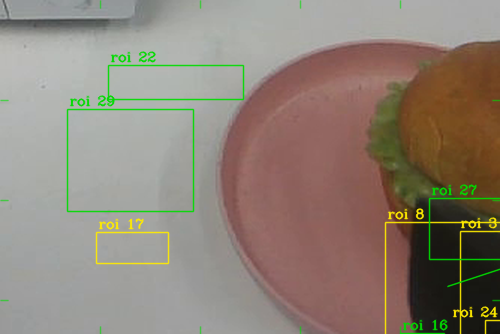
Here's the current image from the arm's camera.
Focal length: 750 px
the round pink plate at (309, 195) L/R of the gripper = Right
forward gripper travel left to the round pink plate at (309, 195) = 27.7 cm
